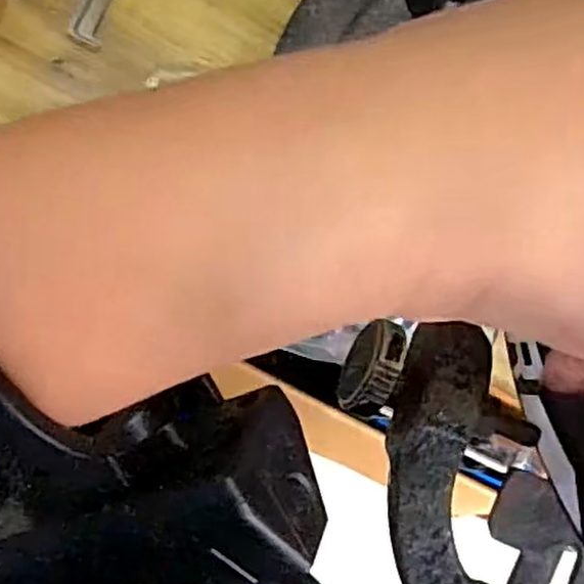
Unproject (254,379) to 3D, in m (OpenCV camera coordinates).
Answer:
(-0.008, 0.018, 0.146)

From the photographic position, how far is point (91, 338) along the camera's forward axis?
0.105 metres

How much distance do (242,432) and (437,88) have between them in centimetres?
7.5

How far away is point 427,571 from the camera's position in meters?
0.203

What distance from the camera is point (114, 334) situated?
0.355 feet

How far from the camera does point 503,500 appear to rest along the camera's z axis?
21.0 cm

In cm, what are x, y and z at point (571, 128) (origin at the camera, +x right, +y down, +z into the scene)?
(4.3, -2.5, 11.4)

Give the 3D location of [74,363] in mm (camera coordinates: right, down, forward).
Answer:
(-32, 10, 103)

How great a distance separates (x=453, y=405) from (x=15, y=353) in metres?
0.141

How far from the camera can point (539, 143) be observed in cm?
11.6

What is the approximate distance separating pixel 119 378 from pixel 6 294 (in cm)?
2.4

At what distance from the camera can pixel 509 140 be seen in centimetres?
11.7

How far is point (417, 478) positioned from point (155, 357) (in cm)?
11.5

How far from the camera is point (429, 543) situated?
0.668 feet

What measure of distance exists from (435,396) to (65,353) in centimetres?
12.9

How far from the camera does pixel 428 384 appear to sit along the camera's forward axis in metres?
0.206

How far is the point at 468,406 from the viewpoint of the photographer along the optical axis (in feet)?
0.678
